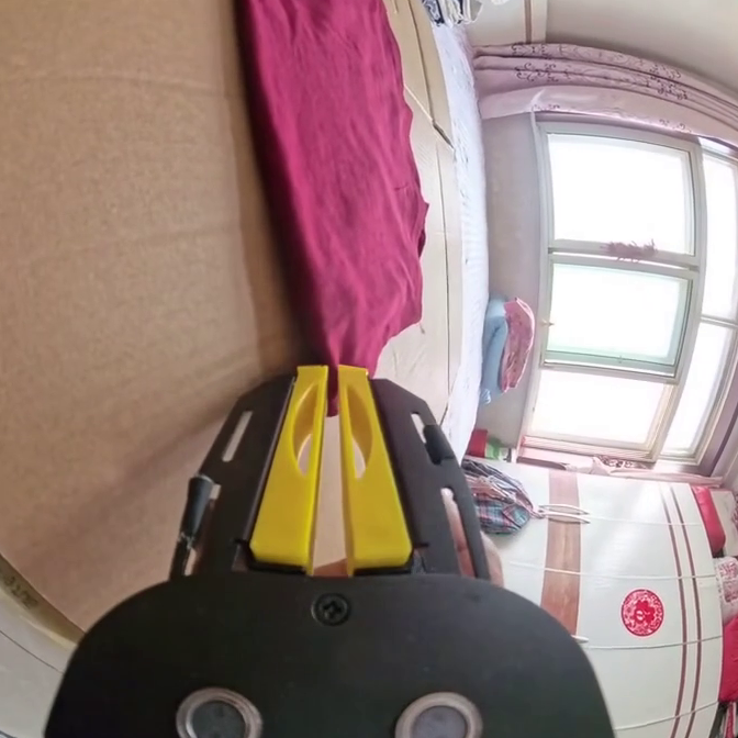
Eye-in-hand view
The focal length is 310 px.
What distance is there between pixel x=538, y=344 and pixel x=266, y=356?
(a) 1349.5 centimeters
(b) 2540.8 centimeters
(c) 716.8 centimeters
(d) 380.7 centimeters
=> d
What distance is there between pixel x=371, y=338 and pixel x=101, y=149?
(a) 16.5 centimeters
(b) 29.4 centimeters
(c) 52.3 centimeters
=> b
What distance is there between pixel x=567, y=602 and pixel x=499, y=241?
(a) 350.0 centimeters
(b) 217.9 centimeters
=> a
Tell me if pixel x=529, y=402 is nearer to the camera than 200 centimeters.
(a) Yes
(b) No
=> b
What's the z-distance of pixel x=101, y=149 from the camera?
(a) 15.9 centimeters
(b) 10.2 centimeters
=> b
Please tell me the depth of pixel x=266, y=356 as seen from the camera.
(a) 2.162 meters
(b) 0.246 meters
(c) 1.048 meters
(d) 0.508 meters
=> b
